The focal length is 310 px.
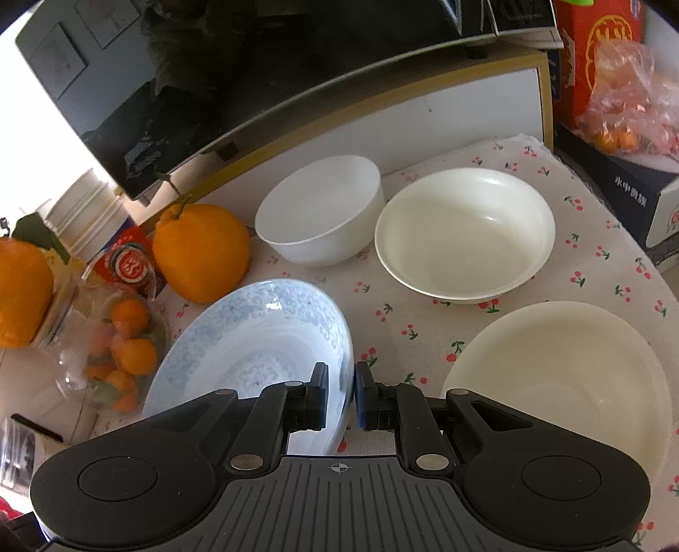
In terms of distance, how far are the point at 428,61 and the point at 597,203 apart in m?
0.226

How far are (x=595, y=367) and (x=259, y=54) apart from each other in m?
0.303

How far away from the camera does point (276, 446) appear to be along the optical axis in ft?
0.208

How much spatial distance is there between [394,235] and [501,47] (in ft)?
0.931

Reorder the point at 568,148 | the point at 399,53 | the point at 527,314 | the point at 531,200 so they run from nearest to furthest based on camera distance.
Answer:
1. the point at 527,314
2. the point at 531,200
3. the point at 399,53
4. the point at 568,148

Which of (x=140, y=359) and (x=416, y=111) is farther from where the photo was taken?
(x=416, y=111)

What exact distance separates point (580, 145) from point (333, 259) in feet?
1.507

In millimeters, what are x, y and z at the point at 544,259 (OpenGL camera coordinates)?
(108, 17, -143)

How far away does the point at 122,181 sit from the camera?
23.1 cm

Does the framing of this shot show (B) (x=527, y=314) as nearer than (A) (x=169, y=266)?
Yes

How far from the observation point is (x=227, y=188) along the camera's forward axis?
1.026 feet

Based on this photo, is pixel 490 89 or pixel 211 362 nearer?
pixel 211 362

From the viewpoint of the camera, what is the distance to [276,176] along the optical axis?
1.020ft

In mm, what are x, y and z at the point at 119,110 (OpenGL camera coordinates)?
(-187, 154, -184)

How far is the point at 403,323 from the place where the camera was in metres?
0.204

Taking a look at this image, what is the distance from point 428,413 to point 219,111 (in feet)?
0.836

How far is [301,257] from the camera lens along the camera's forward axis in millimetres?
237

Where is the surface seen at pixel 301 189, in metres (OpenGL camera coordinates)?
(-0.036, 0.096, -0.282)

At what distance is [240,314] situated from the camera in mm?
204

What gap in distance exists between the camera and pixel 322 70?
0.666 feet

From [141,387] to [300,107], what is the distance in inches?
13.04

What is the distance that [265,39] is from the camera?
6.97 inches

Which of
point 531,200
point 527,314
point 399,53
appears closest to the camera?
point 527,314
